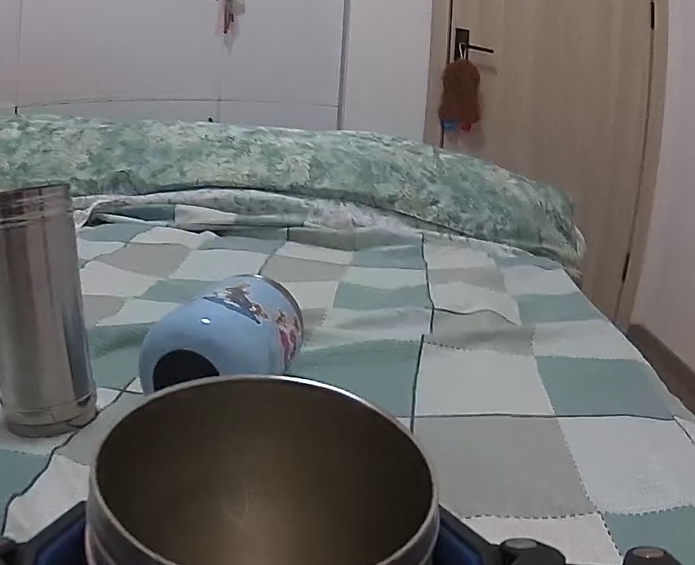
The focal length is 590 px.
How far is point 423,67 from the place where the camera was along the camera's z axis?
1.919m

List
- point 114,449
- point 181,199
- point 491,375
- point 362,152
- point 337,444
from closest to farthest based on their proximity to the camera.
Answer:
point 114,449 < point 337,444 < point 491,375 < point 181,199 < point 362,152

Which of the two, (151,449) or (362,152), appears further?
(362,152)

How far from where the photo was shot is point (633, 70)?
186.8cm

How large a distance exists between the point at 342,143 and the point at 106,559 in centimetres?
92.1

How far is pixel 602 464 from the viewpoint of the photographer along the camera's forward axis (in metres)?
0.305

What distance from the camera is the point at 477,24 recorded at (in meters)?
1.861

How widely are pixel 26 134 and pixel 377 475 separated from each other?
1184mm

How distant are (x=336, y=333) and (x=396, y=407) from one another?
0.122 m

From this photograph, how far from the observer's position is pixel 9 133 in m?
1.047

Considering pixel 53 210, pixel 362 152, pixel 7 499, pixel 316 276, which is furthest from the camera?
pixel 362 152

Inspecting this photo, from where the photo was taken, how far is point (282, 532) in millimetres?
137

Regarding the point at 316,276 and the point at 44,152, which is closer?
the point at 316,276

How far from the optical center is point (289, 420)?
0.138 meters

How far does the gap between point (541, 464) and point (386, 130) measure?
178.3cm

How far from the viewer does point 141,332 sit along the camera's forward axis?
43.7cm

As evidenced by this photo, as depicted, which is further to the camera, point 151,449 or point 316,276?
point 316,276

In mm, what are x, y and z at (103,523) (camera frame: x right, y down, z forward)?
(-40, 40, 86)

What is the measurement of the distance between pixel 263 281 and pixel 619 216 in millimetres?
1947

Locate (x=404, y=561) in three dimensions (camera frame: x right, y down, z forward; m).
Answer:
(0.011, 0.046, 0.091)

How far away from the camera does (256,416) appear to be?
0.450 ft

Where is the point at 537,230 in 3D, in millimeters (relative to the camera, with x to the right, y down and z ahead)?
(315, -92, 940)

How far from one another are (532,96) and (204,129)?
1.343m
